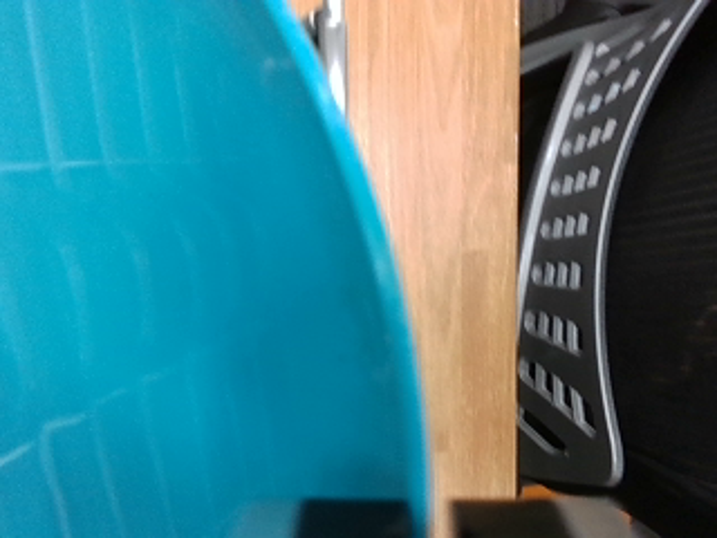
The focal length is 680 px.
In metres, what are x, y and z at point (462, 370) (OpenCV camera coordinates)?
(0.046, 0.051, 0.339)

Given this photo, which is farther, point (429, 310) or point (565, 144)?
point (565, 144)

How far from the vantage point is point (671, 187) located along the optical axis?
0.509 m

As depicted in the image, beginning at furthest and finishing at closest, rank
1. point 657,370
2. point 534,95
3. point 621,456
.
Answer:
point 534,95
point 657,370
point 621,456

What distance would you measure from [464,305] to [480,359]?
0.096 ft

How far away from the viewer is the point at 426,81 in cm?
32.2

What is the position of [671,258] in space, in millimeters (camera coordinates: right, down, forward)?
(214, -6, 490)

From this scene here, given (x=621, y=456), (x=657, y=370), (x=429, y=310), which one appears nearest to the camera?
(x=429, y=310)

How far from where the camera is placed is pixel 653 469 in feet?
1.448

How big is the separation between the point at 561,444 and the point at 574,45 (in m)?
0.393

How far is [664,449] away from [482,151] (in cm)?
25.0

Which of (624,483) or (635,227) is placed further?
(635,227)

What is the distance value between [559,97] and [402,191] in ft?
1.260

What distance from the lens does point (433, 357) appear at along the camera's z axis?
33.1 cm

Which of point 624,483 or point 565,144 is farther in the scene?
point 565,144

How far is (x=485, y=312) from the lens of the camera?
1.130 ft

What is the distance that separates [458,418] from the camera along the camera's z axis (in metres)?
0.339

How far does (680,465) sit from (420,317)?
0.227 metres

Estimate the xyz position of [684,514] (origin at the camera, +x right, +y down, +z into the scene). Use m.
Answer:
(0.185, 0.145, 0.405)

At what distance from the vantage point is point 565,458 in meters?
0.467

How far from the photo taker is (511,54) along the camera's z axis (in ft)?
1.120

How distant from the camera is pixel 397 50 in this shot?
314 mm

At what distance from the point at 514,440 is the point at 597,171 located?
25.2 cm
